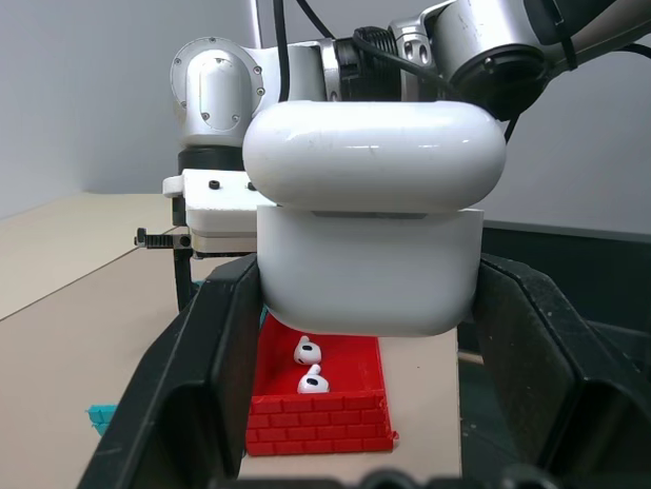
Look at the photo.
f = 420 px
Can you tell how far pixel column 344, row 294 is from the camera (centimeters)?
Looking through the camera, pixel column 344, row 294 is about 9.0 cm away.
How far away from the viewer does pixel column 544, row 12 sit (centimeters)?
Pixel column 544, row 12 is at a depth of 25.0 cm.
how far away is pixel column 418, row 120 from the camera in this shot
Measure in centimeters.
In camera coordinates, pixel column 418, row 120 has a depth of 7.3 cm.
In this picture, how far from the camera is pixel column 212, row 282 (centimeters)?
Pixel column 212, row 282 is at a depth of 8.3 cm.
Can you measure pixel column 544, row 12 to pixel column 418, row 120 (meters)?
The Euclidean distance from pixel column 544, row 12 to pixel column 418, row 120 measures 0.244 m.
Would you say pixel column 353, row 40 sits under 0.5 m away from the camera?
Yep.
